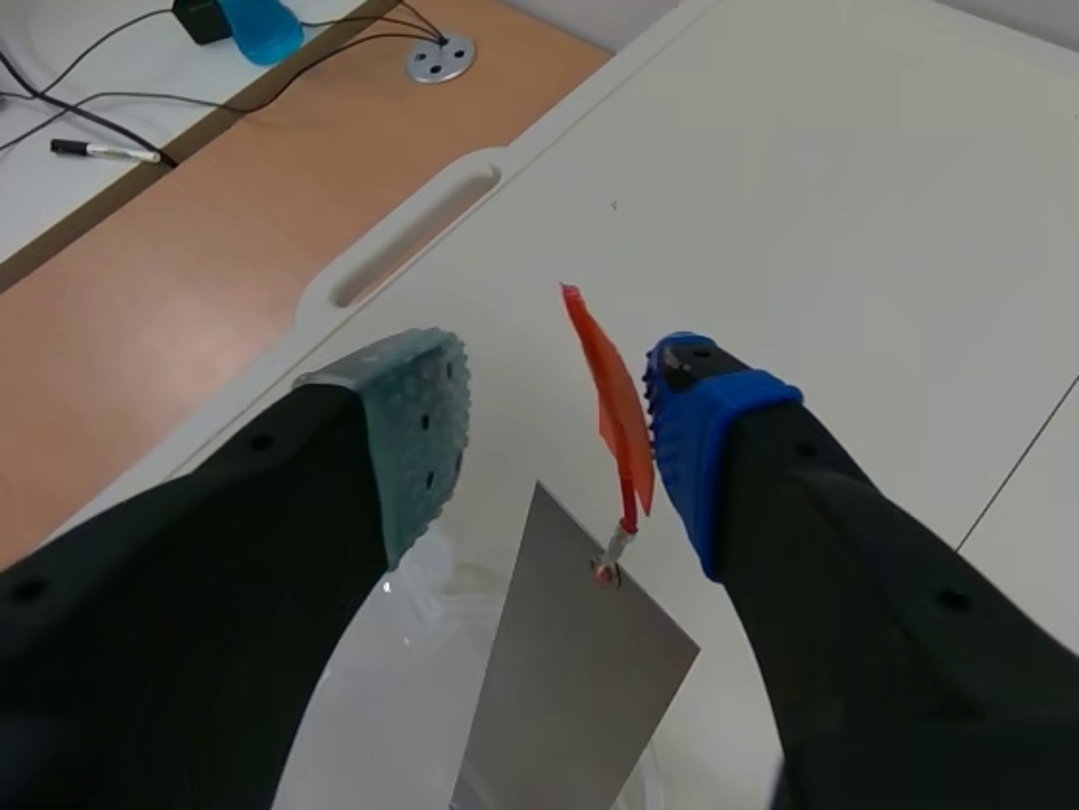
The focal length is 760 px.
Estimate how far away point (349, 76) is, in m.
0.80
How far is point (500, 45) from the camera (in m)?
0.79
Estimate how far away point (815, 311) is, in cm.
31.7
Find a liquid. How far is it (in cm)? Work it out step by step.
Pixel: (266, 29)
Edge pixels: (231, 28), (281, 3)
Span in the image = sqrt((281 - 231)^2 + (28 - 3)^2) = 56 px
Real span: about 5.9 cm
Depth = focal length * real span / span in the image = 760 * 5.9 / 56 = 80.1 cm
